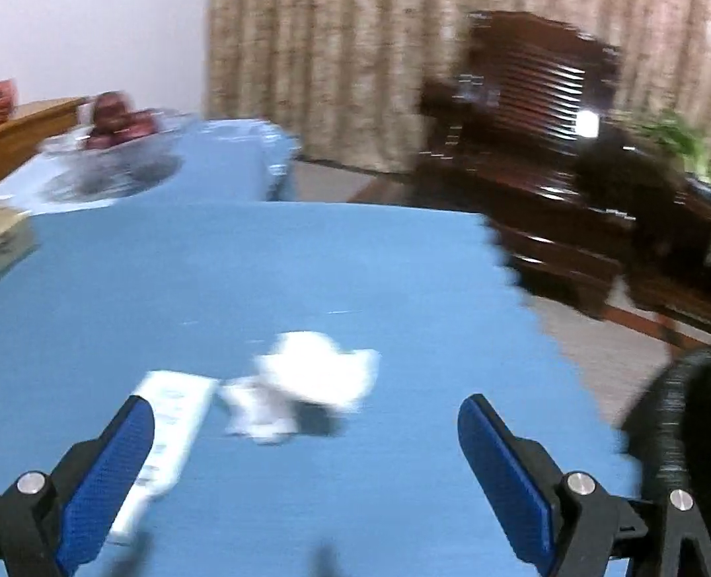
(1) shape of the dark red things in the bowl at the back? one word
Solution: round
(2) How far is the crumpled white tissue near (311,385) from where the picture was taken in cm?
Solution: Estimated at 23.1 centimeters.
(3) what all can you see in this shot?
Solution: Two gripper fingers, a blue-covered table with crumpled white stuff and a flat white item on it, a clear bowl of dark red round things, a dark chair, a green plant and patterned curtains.
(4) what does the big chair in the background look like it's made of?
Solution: It looks like dark, polished wood.
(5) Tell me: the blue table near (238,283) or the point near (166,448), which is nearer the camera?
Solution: Looks like the point near (166,448).
